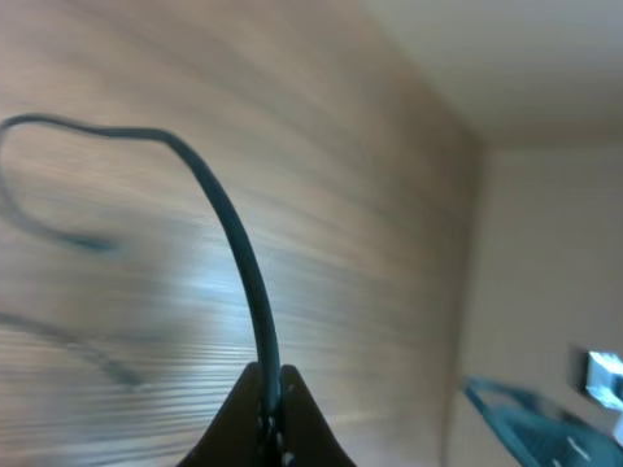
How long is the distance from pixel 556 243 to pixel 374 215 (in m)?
0.531

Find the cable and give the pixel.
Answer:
[235,247]

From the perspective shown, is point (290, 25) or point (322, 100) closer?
point (290, 25)

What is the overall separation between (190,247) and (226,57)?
20.5 centimetres

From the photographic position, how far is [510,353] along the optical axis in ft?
3.221

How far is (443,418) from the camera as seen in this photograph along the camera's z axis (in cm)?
93.9

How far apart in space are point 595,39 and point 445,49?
0.648 ft

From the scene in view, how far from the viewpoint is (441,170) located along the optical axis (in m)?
0.837

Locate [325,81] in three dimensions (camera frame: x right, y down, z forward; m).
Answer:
(0.017, -0.202, 0.562)

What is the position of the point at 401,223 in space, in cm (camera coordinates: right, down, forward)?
(15.3, -1.7, 73.9)

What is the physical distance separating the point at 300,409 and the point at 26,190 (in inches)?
13.00

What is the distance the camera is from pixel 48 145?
31.7 centimetres

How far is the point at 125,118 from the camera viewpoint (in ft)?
1.192

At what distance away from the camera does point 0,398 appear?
30.3cm

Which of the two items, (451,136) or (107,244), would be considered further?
(451,136)

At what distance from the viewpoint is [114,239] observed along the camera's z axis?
14.30 inches

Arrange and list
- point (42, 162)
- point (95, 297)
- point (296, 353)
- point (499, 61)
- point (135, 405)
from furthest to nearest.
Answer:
1. point (499, 61)
2. point (296, 353)
3. point (135, 405)
4. point (95, 297)
5. point (42, 162)

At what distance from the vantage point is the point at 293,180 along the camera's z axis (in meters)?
0.533
